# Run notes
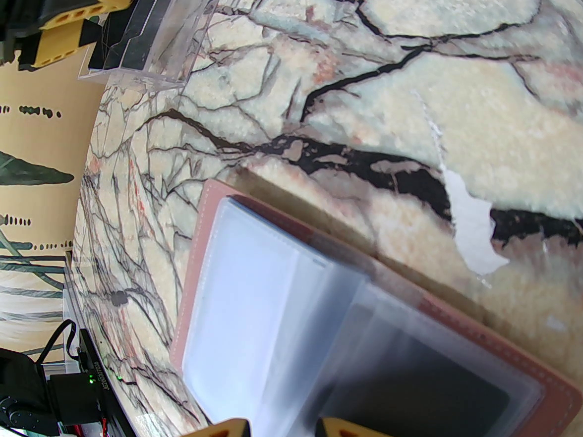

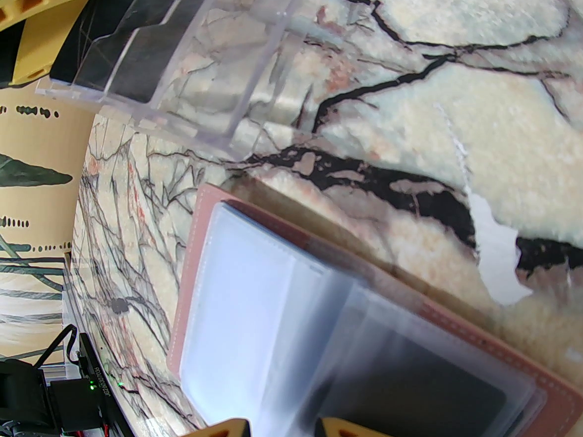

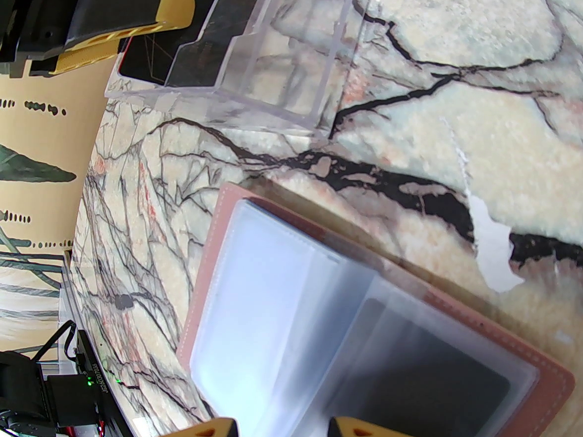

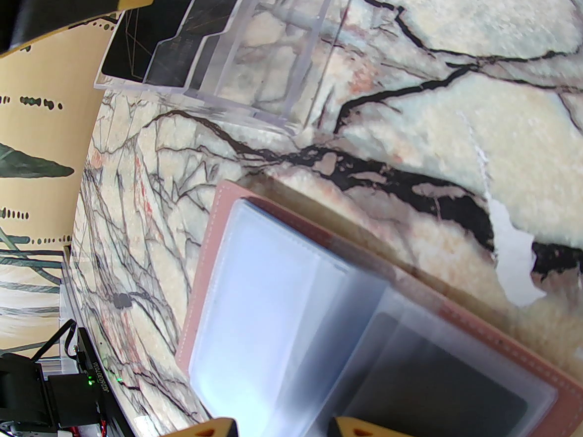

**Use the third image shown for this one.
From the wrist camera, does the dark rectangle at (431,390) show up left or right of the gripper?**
right

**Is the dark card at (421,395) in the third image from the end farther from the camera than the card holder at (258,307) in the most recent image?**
no

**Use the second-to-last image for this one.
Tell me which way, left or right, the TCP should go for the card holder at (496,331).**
right

